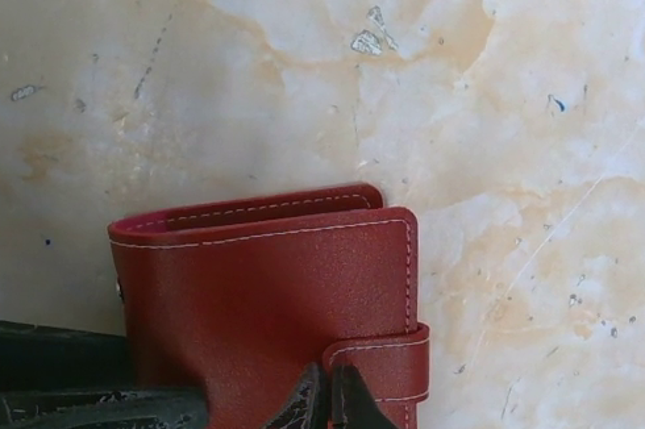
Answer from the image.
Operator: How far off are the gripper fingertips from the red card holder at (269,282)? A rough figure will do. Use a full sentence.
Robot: Measured at the fingertips, my distance to the red card holder at (269,282) is 3 centimeters.
